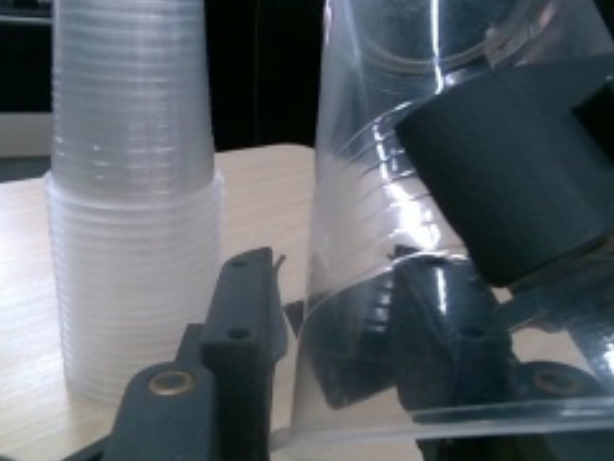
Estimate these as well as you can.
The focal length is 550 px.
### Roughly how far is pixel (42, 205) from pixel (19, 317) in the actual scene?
18.4cm.

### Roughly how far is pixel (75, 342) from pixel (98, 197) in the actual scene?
6.9cm.

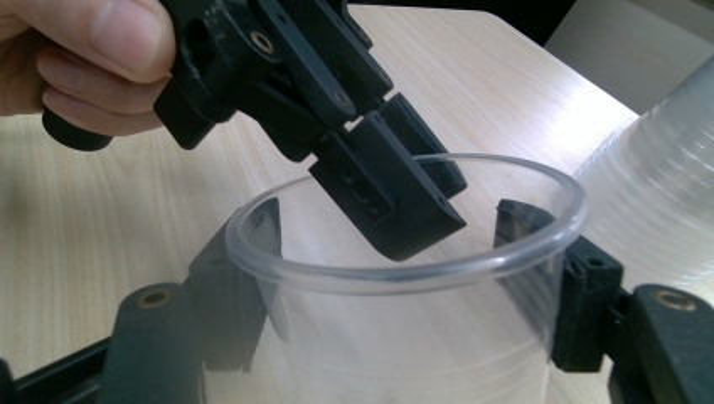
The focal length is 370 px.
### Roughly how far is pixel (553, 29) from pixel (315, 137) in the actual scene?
146.9cm.

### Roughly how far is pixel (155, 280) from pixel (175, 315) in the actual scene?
12.8cm.

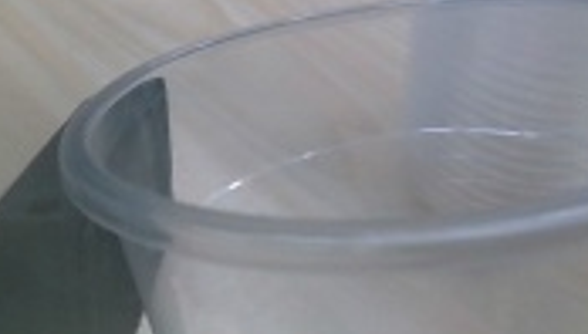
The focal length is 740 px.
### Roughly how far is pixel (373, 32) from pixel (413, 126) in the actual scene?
2.6cm.

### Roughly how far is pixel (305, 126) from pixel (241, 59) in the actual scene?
2.4cm.

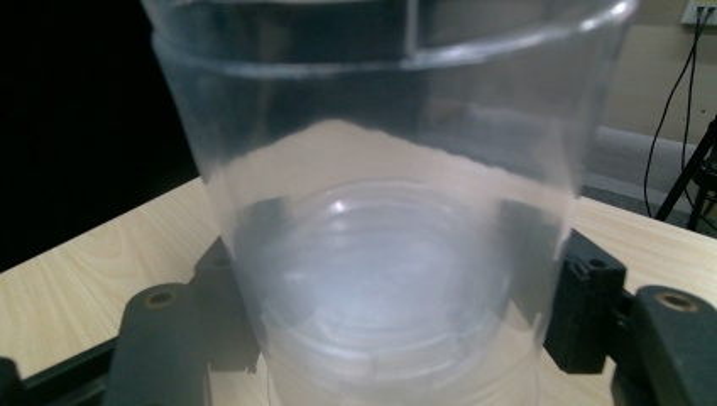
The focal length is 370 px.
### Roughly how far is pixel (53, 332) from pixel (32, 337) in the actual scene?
1.4cm.

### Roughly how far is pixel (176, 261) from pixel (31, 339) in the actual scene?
11.7cm.

